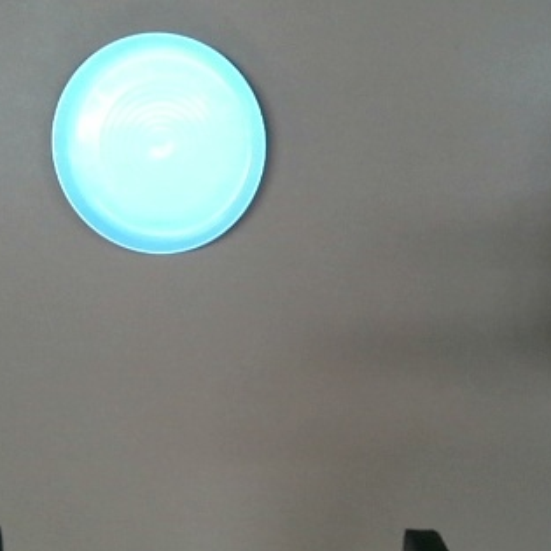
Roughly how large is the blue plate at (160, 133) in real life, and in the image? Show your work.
Physical size ≈ 18.4 cm
Edge pixels: (159, 34), (159, 252)
Size in pixels = 252 - 34 = 218 px
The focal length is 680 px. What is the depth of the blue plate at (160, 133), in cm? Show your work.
Depth = focal length * physical size / size in pixels = 680 * 18.4 / 218 = 57.4 cm
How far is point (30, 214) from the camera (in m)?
0.615
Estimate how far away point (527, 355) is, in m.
0.621
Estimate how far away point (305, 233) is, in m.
0.607
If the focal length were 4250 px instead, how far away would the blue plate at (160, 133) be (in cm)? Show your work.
Depth = focal length * physical size / size in pixels = 4250 * 18.4 / 218 = 358.7 cm
